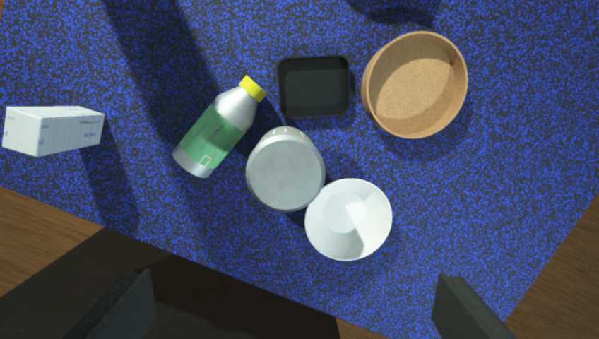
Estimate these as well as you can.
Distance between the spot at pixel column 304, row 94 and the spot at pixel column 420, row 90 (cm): 14.4
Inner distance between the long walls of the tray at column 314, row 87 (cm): 6.6
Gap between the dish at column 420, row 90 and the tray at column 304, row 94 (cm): 1.6
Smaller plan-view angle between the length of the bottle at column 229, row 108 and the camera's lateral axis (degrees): 48
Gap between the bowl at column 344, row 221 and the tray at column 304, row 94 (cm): 7.7
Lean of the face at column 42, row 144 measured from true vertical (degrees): 1
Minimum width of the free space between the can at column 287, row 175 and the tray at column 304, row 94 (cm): 1.1
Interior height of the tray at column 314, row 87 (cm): 1.1
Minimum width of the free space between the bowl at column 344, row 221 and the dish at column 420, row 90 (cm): 6.4
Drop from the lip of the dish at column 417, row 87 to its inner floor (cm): 2.1
